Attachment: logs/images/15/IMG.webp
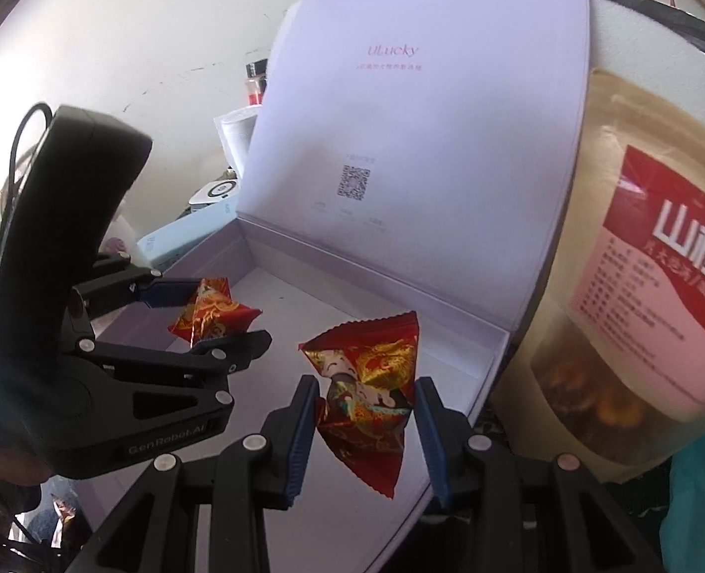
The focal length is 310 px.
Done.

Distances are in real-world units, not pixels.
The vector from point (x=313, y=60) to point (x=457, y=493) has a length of 245 mm.
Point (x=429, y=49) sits 129 mm from the camera.
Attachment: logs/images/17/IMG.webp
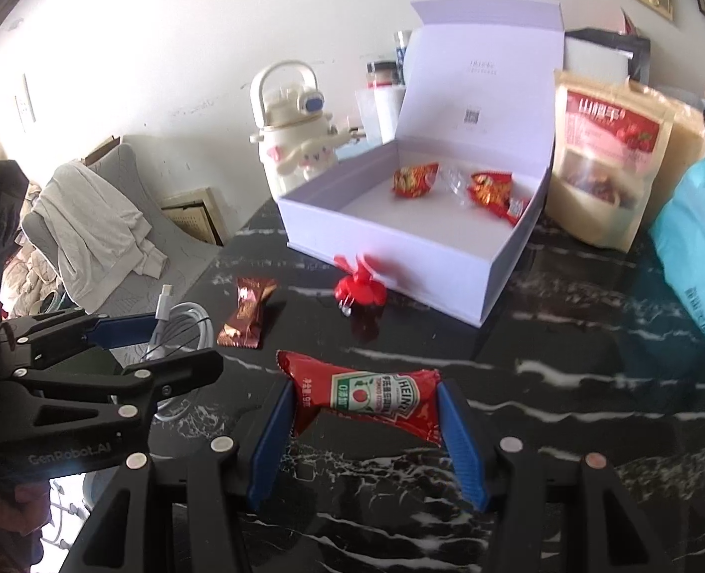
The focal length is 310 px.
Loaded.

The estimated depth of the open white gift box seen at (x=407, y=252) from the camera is 220 mm.
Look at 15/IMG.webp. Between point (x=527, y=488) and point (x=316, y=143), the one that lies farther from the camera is point (x=316, y=143).
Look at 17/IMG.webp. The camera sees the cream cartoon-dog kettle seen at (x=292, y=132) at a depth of 315 mm.
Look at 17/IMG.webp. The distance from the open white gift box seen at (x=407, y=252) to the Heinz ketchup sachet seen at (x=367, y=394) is 135 mm.
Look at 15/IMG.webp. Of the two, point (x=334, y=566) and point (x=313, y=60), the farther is point (x=313, y=60).
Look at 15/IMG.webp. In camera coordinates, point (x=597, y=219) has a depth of 71 mm.
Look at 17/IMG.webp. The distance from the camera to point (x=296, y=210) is 282 mm.
